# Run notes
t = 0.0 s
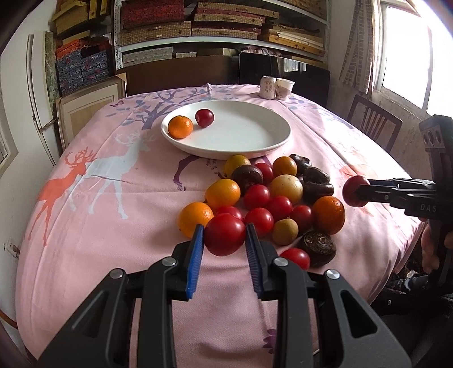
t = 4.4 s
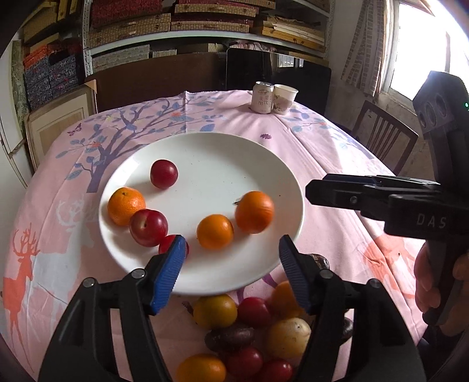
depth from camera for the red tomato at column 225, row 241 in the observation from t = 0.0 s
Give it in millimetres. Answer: 112 millimetres
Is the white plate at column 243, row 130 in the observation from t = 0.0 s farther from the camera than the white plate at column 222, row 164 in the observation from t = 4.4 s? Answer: yes
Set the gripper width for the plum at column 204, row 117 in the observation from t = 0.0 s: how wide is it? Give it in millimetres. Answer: 39 millimetres
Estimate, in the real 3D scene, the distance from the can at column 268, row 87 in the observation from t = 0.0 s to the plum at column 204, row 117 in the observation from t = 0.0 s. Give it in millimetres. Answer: 391 millimetres
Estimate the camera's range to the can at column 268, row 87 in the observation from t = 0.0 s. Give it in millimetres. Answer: 575 millimetres
